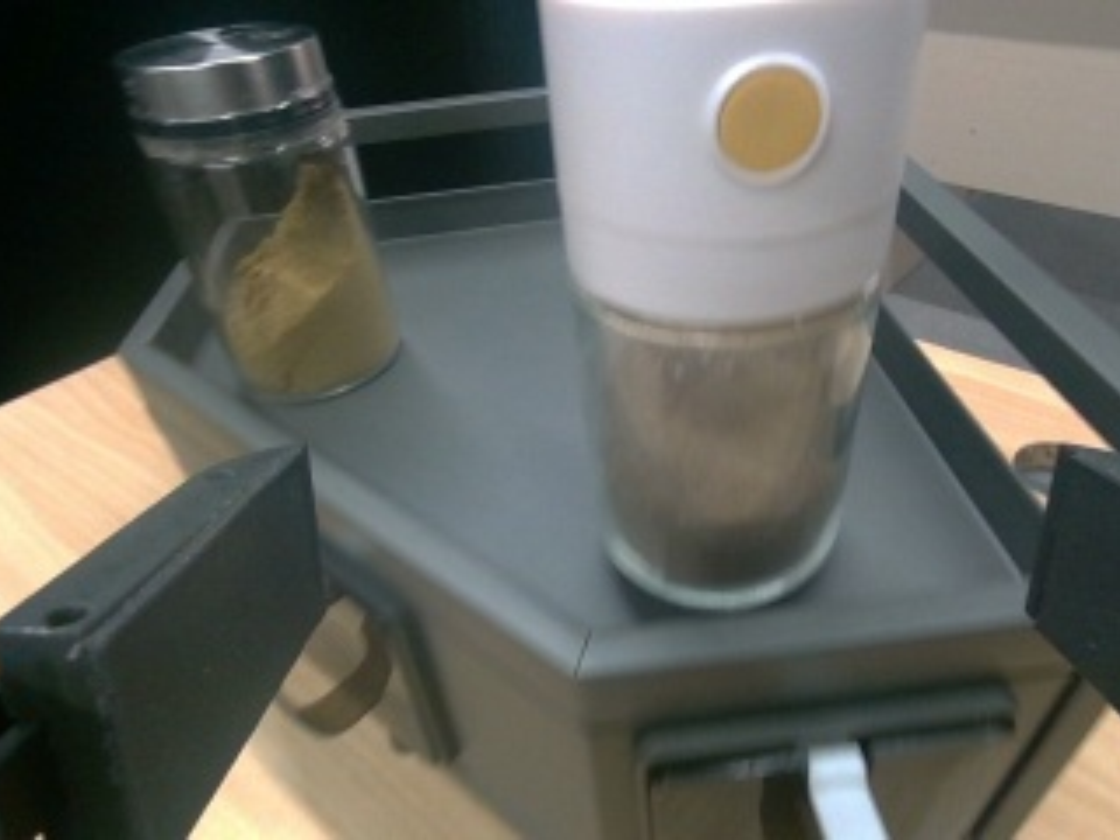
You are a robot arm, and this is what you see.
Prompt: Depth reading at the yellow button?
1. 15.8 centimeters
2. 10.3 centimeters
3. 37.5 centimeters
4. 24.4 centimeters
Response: 2.

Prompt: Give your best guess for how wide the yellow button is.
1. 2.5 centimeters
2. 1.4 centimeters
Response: 2.

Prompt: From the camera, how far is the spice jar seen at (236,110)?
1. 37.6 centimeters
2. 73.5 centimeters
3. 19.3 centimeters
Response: 3.

